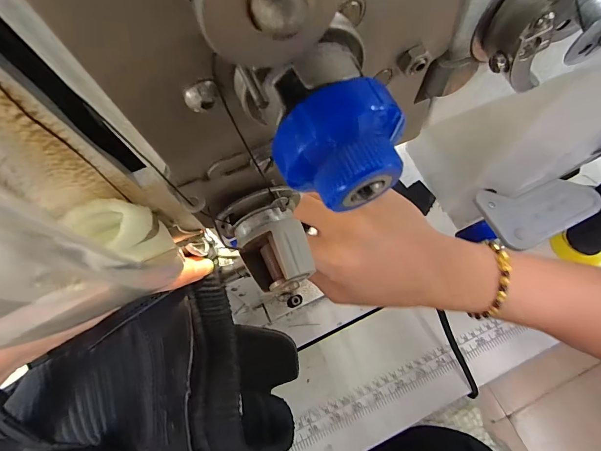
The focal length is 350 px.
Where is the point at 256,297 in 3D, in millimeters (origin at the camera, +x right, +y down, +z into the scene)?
(-49, 83, 405)

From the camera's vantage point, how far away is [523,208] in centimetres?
33.9

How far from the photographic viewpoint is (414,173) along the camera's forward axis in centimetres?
46.3

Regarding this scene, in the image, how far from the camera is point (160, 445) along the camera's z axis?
0.689ft

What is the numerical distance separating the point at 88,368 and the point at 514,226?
0.37m

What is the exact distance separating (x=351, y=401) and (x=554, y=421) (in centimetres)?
111.3

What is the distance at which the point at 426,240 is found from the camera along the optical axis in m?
0.21

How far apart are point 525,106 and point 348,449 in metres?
0.35

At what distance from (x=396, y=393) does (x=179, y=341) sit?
25.3cm

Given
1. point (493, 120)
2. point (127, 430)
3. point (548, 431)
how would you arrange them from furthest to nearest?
1. point (548, 431)
2. point (493, 120)
3. point (127, 430)

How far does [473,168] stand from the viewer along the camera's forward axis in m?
0.35

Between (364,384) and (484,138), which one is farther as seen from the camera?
(364,384)

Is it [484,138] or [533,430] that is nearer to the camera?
[484,138]

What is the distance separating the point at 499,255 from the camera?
0.711 ft

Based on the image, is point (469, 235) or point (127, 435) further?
point (469, 235)

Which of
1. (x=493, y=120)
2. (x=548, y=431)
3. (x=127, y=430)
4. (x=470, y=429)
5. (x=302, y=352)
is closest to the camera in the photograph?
(x=127, y=430)

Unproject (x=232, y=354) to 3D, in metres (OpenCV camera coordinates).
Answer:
(-0.046, 0.089, 0.244)

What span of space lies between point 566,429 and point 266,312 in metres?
1.20

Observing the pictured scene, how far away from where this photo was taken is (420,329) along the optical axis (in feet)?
1.28

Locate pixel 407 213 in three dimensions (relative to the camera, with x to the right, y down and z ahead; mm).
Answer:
(67, -7, 213)

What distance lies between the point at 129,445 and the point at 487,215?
34.7 cm

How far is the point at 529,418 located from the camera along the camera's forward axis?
3.787 ft

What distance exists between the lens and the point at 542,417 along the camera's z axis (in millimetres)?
1112
